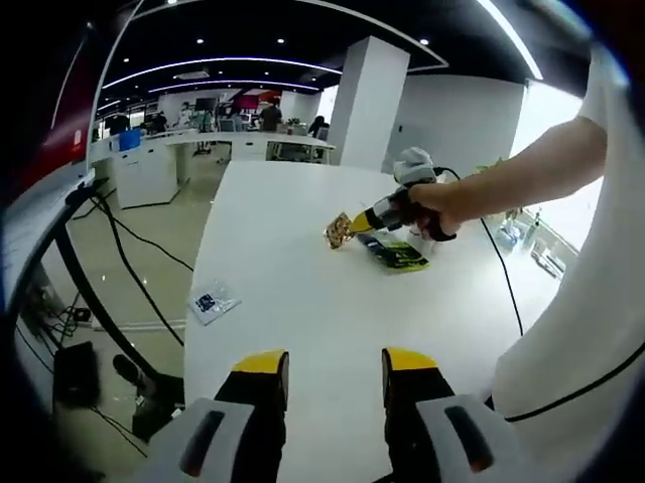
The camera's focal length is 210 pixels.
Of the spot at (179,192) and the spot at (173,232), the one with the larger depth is the spot at (179,192).
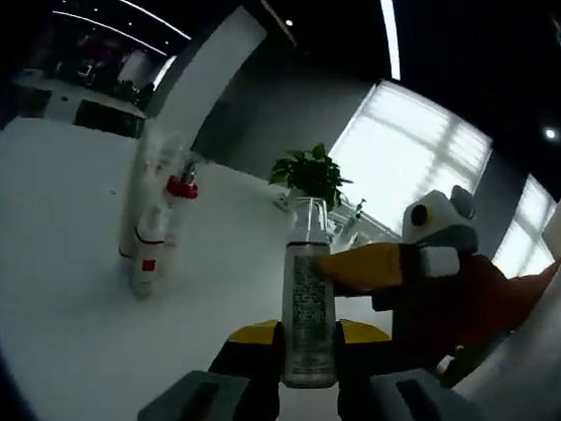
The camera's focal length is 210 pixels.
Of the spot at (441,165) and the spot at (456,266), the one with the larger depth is the spot at (441,165).
